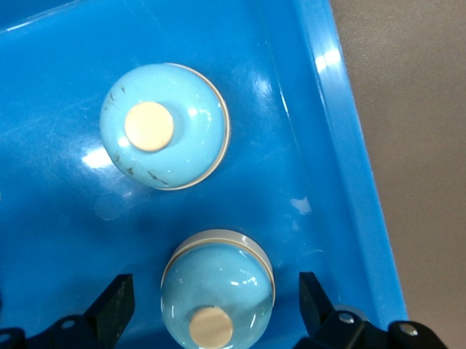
The distance separating the light blue bell seen at (218, 283) from the fingertips is 1.4in.
